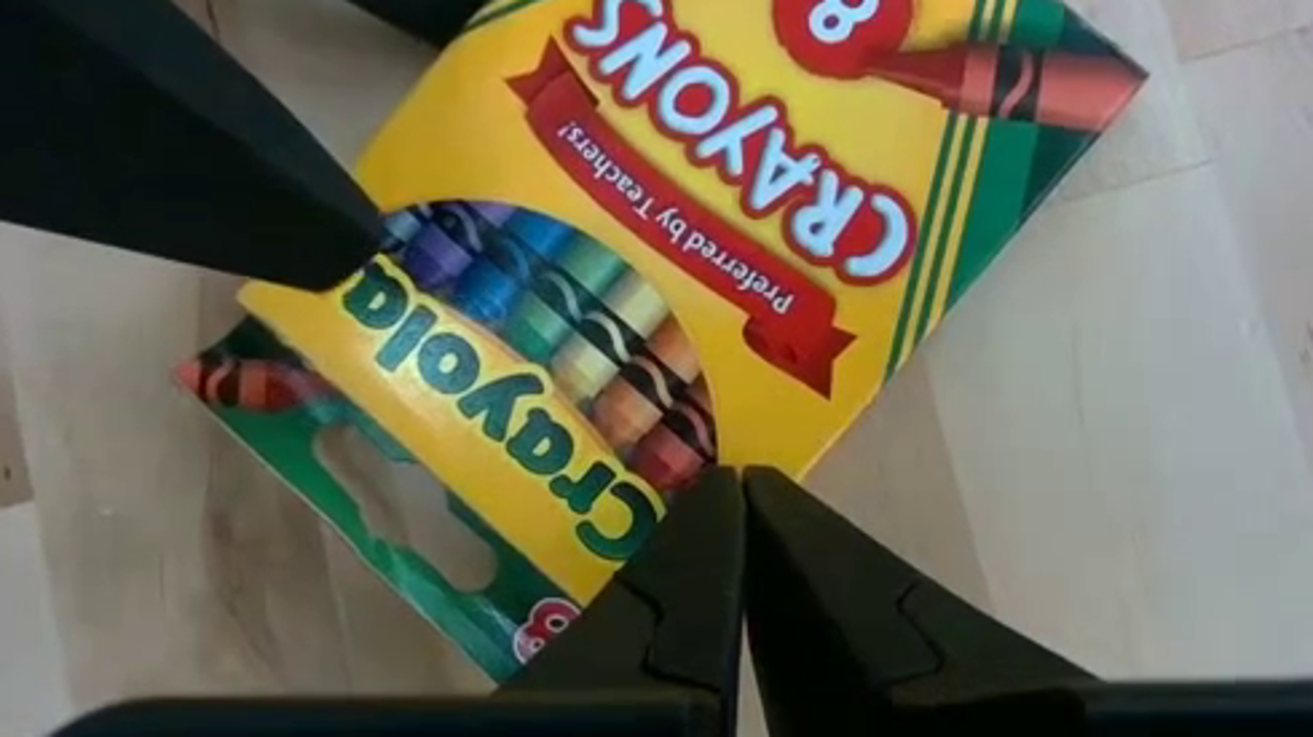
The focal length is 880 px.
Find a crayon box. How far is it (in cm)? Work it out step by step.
Location: (751, 116)
Edge pixels: (446, 54), (859, 409)
Size in pixels = sqrt((859 - 446)**2 + (409 - 54)**2) = 545 px
Actual size ~ 6.9 cm
Depth = focal length * actual size / size in pixels = 880 * 6.9 / 545 = 11.1 cm
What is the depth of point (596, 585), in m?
0.11
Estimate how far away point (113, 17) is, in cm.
6.7
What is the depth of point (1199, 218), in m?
0.11
